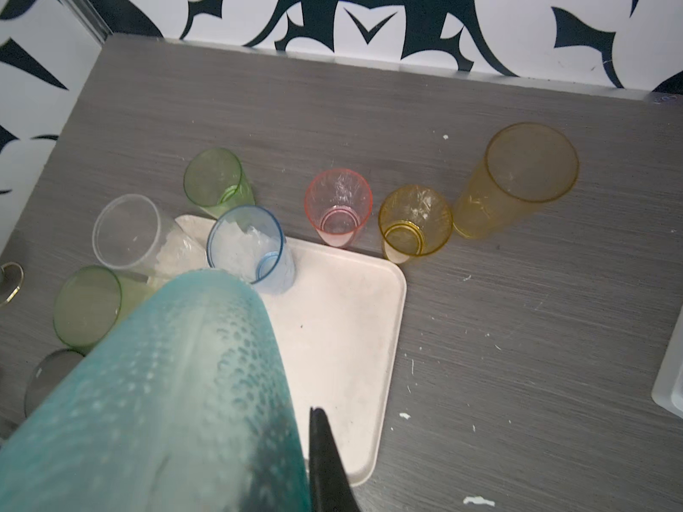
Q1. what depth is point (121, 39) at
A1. About 55.7 cm

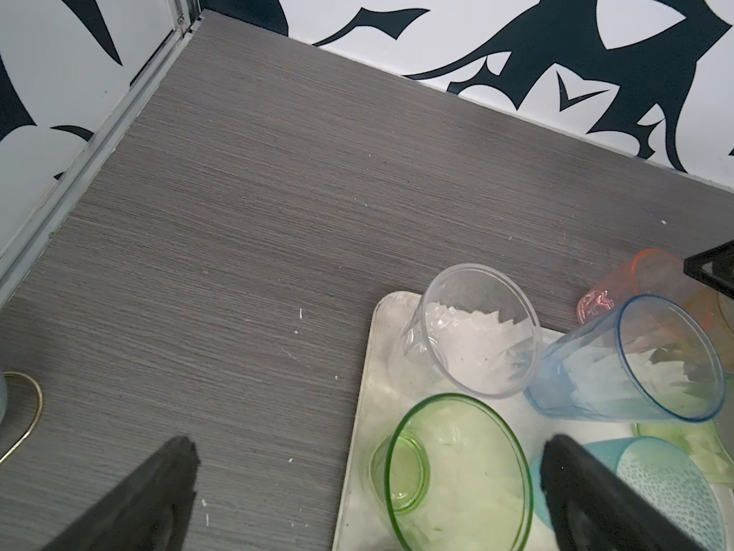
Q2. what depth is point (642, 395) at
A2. About 24.1 cm

